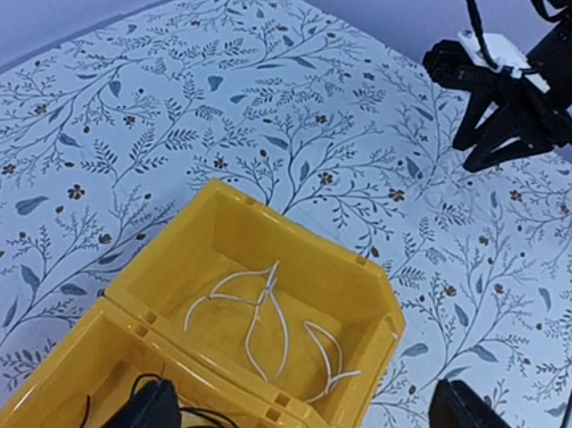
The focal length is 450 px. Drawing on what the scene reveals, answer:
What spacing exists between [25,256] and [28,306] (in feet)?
0.156

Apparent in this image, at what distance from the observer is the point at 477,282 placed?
1.325 feet

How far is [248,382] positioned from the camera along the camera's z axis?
240mm

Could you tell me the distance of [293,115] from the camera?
50.1cm

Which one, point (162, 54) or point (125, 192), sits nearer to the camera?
point (125, 192)

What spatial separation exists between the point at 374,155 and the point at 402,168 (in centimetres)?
3.4

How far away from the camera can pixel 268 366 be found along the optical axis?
32.4 cm

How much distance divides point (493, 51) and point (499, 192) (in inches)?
9.80

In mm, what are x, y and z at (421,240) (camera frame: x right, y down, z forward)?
(131, 27, 426)

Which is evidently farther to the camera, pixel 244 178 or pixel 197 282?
pixel 244 178

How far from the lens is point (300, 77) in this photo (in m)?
0.551

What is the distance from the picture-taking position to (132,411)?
0.081 metres

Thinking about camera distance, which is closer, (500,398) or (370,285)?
(370,285)

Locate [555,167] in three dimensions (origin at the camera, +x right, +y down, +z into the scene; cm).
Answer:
(36.8, -5.8, 54.1)

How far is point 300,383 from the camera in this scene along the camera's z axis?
32.0 centimetres

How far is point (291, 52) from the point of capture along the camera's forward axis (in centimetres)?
58.4

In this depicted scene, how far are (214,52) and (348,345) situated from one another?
1.320ft
